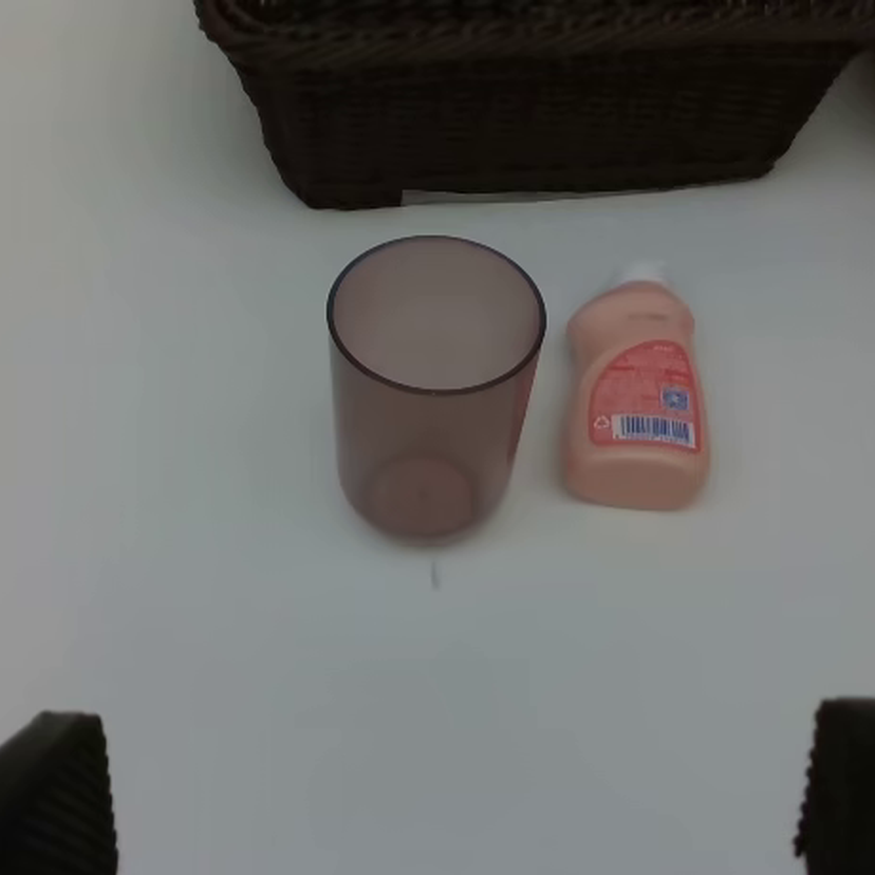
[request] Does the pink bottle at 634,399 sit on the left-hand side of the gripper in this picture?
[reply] No.
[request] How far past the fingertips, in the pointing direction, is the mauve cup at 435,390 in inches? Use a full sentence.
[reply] Looking down the gripper's axis, the fingertips are behind the mauve cup at 435,390 by 8.7 in.
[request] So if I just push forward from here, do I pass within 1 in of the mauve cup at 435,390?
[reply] No.
